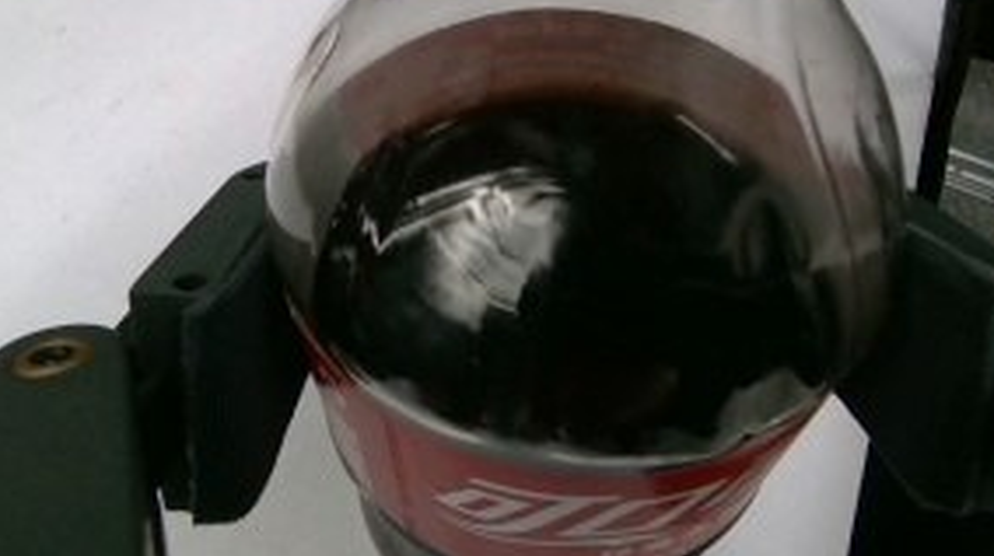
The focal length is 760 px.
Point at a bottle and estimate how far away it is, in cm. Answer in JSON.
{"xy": [586, 169], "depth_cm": 6.7}
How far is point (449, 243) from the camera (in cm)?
6.9
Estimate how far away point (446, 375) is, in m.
0.070
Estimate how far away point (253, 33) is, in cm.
30.7
